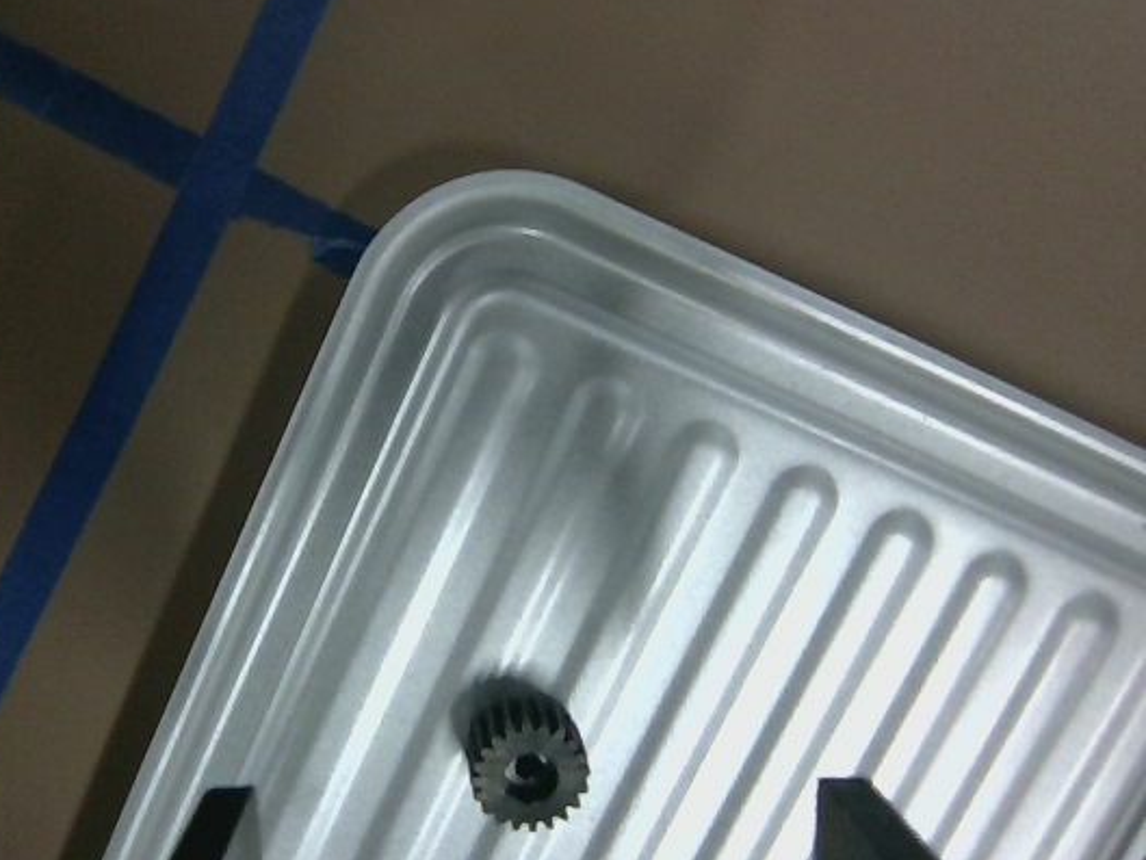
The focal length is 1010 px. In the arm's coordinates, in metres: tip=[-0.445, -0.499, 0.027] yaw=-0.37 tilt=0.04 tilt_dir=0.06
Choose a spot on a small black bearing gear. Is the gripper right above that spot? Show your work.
Small black bearing gear: at (527, 754)
Spot straight below the gripper: (521, 767)
Error right in the image ≈ 0.002 m
Error up in the image ≈ 0.001 m
Image right, in the arm's axes = (cos(yaw), sin(yaw)) = (cos(-0.37), sin(-0.37)) = (0.932, -0.362)
Image up, in the arm's axes = (-sin(yaw), cos(yaw)) = (0.362, 0.932)
Move = error right × image right + error up × image up = 0.002 × (0.932, -0.362) + 0.001 × (0.362, 0.932) = (0.002, 0.000) m
Goal = tip + move = (-0.445, -0.499) + (0.002, 0.000) = (-0.443, -0.499) m
Distance to move = √(0.002² + 0.000²) = 0.002 m
Lined up (within 0.02 m)? 0.002 < 0.02, so yes
